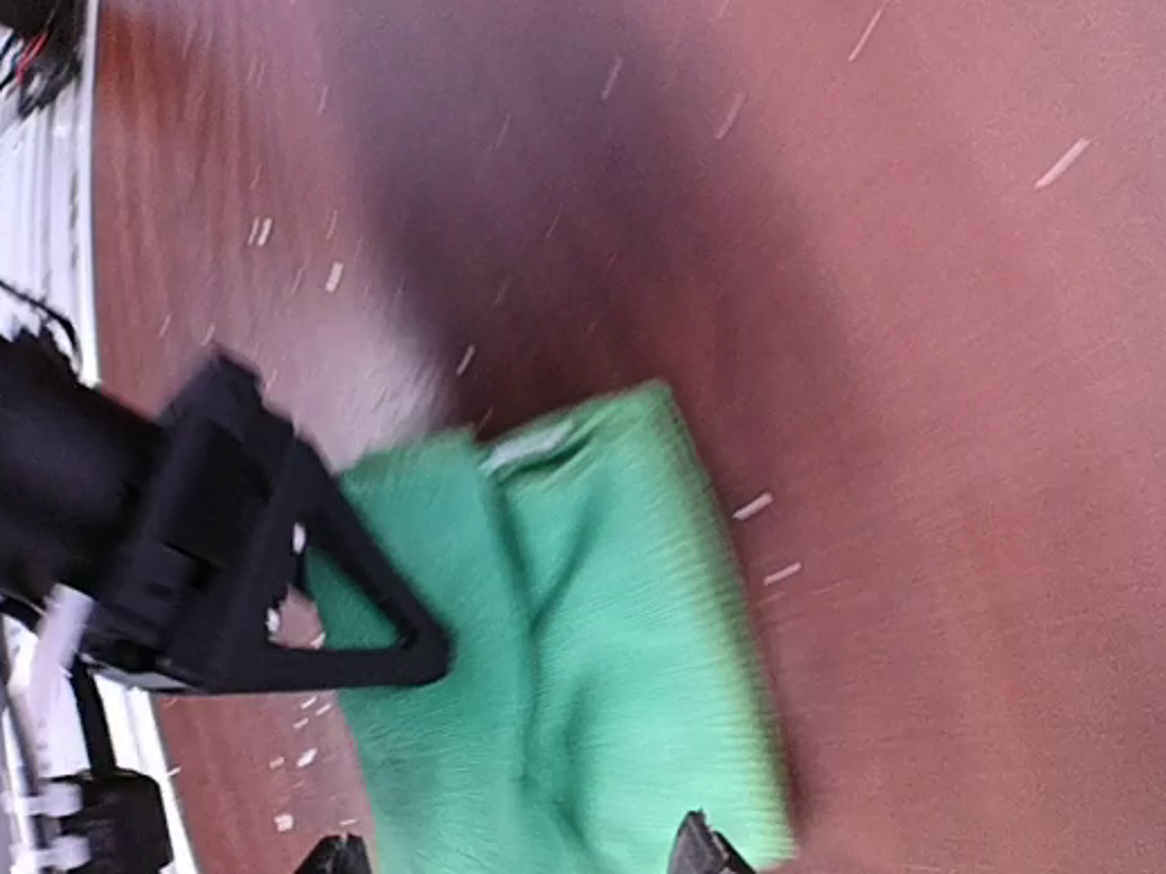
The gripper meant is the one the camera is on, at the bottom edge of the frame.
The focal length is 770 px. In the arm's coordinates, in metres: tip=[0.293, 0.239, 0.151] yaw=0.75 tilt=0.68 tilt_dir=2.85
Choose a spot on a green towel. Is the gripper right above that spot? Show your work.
Green towel: at (599, 710)
Going straight down, the gripper lands at: (688, 715)
Error right in the image ≈ -0.028 m
Error up in the image ≈ 0.001 m
Image right, in the arm's axes = (cos(yaw), sin(yaw)) = (cos(0.75), sin(0.75)) = (0.732, 0.682)
Image up, in the arm's axes = (-sin(yaw), cos(yaw)) = (-0.682, 0.732)
Move = error right × image right + error up × image up = -0.028 × (0.732, 0.682) + 0.001 × (-0.682, 0.732) = (-0.021, -0.018) m
Goal = tip + move = (0.293, 0.239) + (-0.021, -0.018) = (0.272, 0.221) m
Distance to move = √((-0.021)² + (-0.018)²) = 0.028 m
Lined up (within 0.02 m)? 0.028 ≥ 0.02, so no
